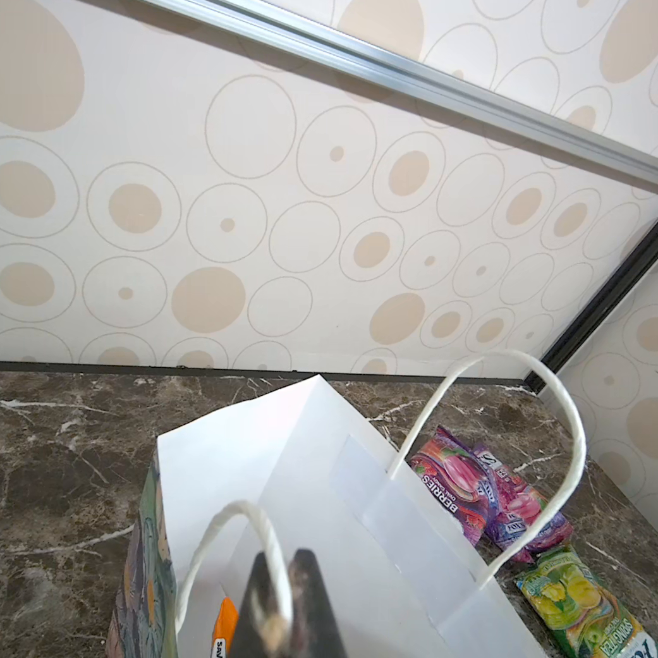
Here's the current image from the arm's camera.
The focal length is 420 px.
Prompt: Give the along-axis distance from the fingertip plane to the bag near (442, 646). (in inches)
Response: Approximately 2.6 inches.

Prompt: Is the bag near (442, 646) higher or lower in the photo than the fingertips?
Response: Lower.

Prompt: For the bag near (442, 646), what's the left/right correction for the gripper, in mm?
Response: Right: 85 millimetres.

